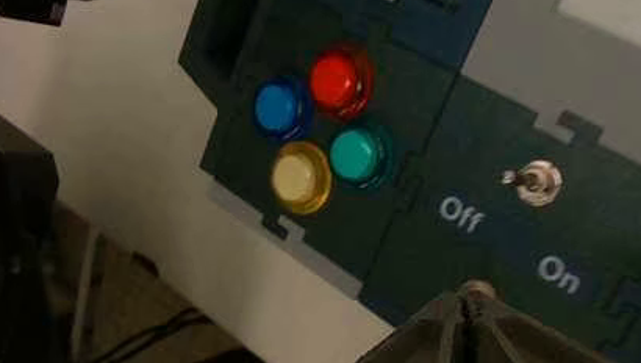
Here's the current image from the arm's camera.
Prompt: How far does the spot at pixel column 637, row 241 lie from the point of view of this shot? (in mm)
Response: 229

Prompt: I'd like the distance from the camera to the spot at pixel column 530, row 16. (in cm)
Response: 25.5

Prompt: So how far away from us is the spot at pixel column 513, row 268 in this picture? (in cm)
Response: 26.0

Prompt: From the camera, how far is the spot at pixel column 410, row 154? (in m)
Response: 0.287

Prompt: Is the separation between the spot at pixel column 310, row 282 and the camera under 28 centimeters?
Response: No.

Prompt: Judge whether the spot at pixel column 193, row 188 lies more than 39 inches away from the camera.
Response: No.

